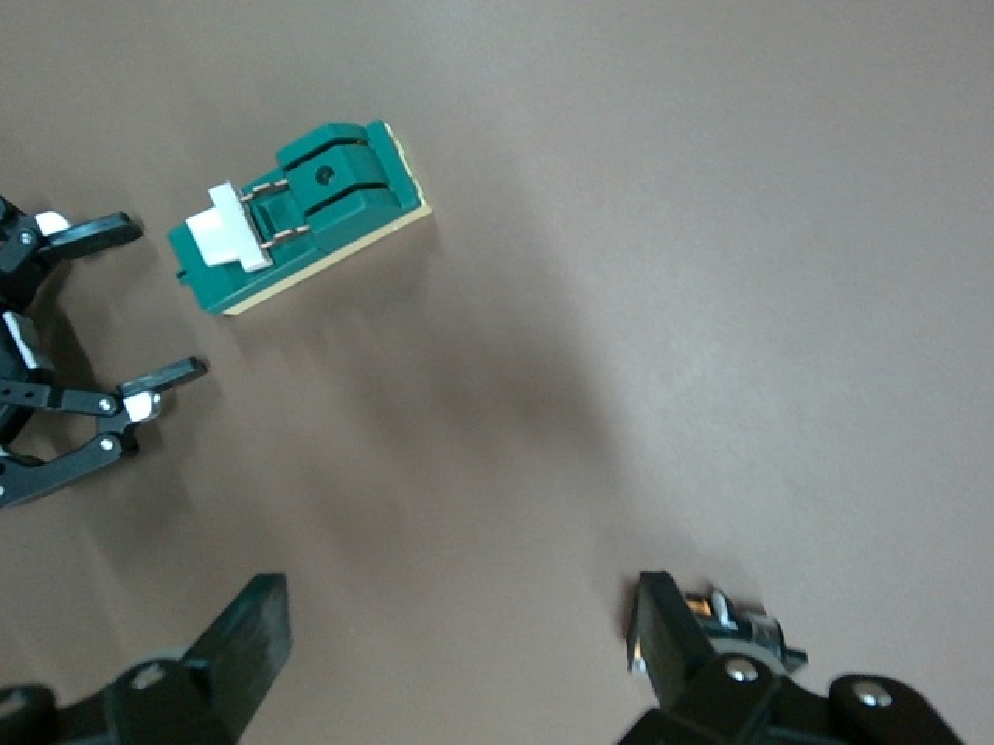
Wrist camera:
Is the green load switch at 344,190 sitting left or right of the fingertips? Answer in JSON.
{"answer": "left"}

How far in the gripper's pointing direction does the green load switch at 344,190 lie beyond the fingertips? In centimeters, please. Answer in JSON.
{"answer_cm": 11.4}

